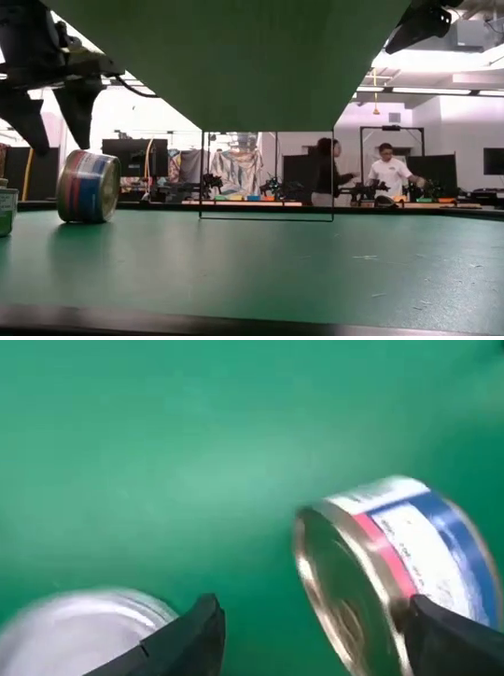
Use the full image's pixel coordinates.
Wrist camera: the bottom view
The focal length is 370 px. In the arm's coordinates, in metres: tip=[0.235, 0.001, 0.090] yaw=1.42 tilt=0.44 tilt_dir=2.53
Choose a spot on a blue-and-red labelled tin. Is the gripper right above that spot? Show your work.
Blue-and-red labelled tin: at (396, 599)
Where the gripper would land: (263, 594)
Offset right in the image ~ 0.023 m
Offset up in the image ~ 0.004 m
Image right, in the arm's axes = (cos(yaw), sin(yaw)) = (cos(1.42), sin(1.42)) = (0.150, 0.989)
Image up, in the arm's axes = (-sin(yaw), cos(yaw)) = (-0.989, 0.150)
Move = offset right * image right + offset up * image up = 0.023 * (0.150, 0.989) + 0.004 * (-0.989, 0.150) = (-0.001, 0.023) m
New position = tip + move = (0.235, 0.001) + (-0.001, 0.023) = (0.234, 0.024) m
Length of the move = sqrt((-0.001)**2 + 0.023**2) = 0.023 m
Lined up (within 0.02 m)? 0.023 >= 0.02, so no
